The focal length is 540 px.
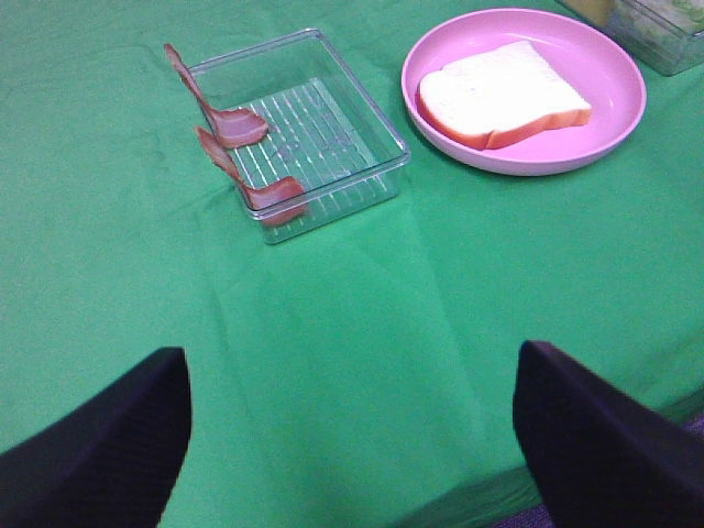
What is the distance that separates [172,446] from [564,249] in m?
0.366

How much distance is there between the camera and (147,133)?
1.670 feet

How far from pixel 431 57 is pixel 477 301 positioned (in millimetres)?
264

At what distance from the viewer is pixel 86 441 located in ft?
0.262

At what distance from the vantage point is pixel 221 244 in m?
0.431

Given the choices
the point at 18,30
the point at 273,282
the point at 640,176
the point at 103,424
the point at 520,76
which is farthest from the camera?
the point at 18,30

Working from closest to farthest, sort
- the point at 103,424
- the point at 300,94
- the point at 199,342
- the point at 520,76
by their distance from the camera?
the point at 103,424 → the point at 199,342 → the point at 520,76 → the point at 300,94

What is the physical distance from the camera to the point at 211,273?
0.415 meters

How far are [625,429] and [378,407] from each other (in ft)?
0.921

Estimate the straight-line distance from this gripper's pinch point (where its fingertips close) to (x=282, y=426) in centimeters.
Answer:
24.4

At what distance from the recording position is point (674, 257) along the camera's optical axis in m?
0.406

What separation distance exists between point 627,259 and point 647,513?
0.375 m

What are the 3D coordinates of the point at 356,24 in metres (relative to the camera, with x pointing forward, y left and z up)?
(0.597, -0.008, 0.236)

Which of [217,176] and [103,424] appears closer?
[103,424]

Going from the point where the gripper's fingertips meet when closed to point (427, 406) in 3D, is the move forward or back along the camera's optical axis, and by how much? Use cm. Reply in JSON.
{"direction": "forward", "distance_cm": 22.8}

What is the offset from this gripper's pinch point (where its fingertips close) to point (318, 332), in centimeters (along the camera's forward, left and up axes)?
(26.1, 2.2, -3.4)

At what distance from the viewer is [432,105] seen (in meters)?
0.476

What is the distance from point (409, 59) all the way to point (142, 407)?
1.539 ft

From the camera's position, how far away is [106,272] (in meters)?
0.420

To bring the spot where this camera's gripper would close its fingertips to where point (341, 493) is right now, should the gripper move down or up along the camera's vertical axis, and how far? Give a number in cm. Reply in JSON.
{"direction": "down", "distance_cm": 11.7}

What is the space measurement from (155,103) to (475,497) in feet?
1.450

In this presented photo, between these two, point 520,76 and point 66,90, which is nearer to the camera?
point 520,76

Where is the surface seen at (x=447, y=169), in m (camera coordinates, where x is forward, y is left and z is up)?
(0.467, -0.084, 0.060)

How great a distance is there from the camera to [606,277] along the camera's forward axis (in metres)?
0.399

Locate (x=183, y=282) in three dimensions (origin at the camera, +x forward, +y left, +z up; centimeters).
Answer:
(41.2, 12.6, -3.2)

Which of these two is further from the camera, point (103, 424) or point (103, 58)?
point (103, 58)

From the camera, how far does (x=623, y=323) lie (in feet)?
1.237
